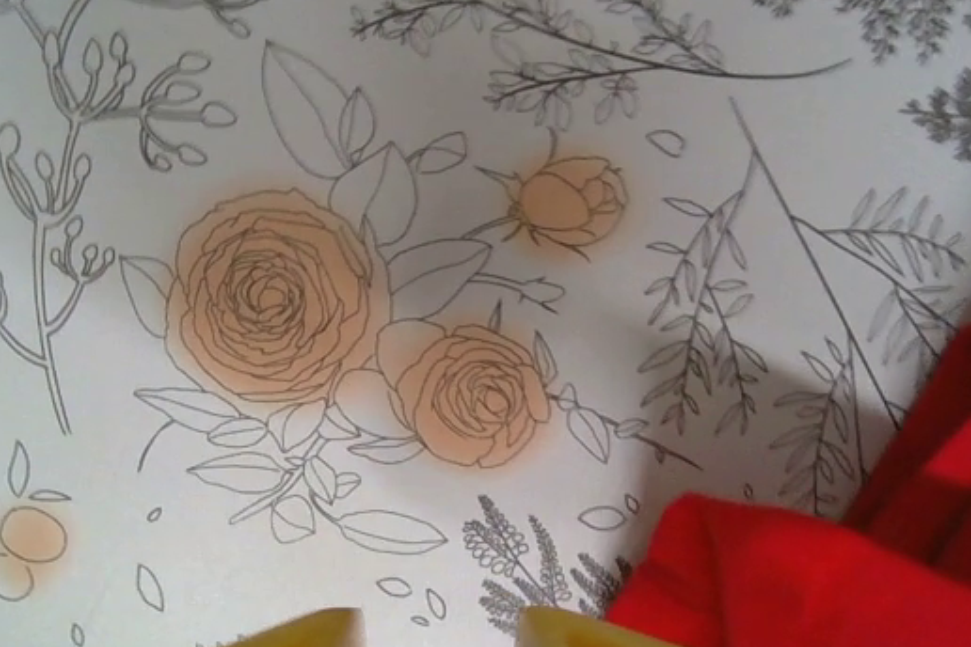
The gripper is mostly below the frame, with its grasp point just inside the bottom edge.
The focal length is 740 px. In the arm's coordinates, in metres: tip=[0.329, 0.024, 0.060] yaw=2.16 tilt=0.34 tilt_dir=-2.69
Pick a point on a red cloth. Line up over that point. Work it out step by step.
Red cloth: pixel (817, 604)
Going straight down, the gripper lands at: (428, 523)
Error right in the image ≈ 0.063 m
Error up in the image ≈ -0.008 m
Image right, in the arm's axes = (cos(yaw), sin(yaw)) = (cos(2.16), sin(2.16)) = (-0.556, 0.831)
Image up, in the arm's axes = (-sin(yaw), cos(yaw)) = (-0.831, -0.556)
Move = error right * image right + error up * image up = 0.063 * (-0.556, 0.831) + (-0.008) * (-0.831, -0.556) = (-0.028, 0.057) m
Goal = tip + move = (0.329, 0.024) + (-0.028, 0.057) = (0.301, 0.081) m
Length of the move = sqrt((-0.028)^2 + 0.057^2) = 0.064 m
Already lined up (within 0.02 m)? 0.064 >= 0.02, so no
